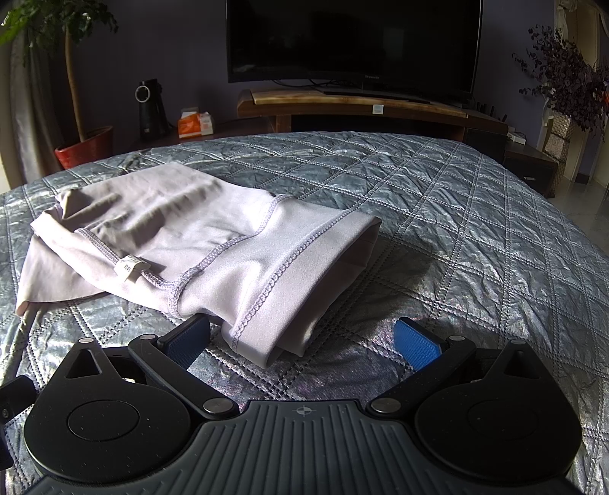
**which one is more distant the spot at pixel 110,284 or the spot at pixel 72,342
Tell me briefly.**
The spot at pixel 110,284 is the farther one.

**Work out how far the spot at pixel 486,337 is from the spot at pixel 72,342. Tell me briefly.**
Looks like 25.8cm.

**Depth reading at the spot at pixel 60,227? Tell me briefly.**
Roughly 17.3cm from the viewpoint.

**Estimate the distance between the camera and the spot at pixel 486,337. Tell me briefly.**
Roughly 14.1cm from the viewpoint.

